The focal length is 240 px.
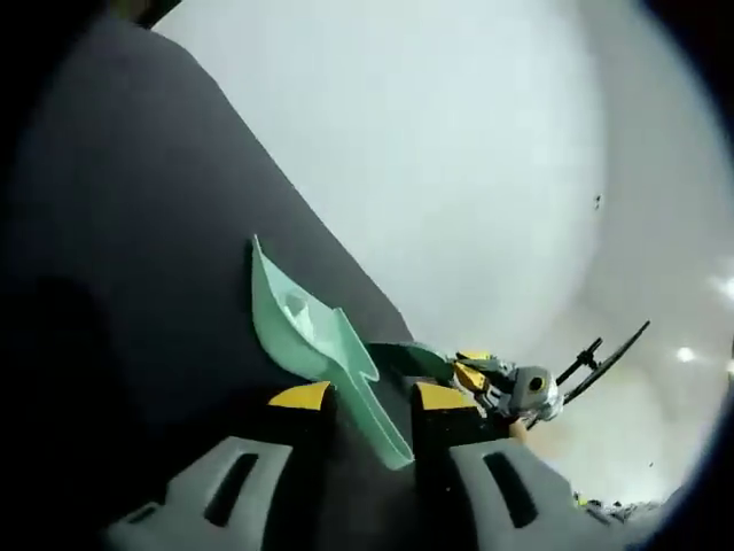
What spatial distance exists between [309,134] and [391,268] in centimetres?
52.1

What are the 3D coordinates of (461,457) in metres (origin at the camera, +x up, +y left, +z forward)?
(-0.053, -0.026, 0.053)

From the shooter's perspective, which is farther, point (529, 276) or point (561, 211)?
point (529, 276)

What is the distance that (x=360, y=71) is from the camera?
1.465ft

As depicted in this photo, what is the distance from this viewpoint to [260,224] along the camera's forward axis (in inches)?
9.94

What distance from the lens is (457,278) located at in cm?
100.3

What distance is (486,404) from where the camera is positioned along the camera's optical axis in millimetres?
288

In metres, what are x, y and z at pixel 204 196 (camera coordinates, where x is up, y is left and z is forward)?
(0.068, 0.143, 0.164)

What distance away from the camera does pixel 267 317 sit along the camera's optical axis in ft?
0.440

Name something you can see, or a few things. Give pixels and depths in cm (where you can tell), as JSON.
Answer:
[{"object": "dustpan", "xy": [304, 333]}, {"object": "broom", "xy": [407, 359], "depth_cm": 34.6}]

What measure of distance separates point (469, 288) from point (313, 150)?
88.6 cm

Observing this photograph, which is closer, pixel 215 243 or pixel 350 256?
pixel 215 243

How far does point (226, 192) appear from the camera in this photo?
0.208 meters

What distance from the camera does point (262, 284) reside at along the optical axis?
0.146 m

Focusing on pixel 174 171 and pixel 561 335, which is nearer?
pixel 174 171

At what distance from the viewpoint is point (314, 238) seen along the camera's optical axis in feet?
1.517

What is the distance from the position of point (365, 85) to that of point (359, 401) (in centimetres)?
65.2

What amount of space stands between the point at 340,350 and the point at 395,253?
2.019 ft
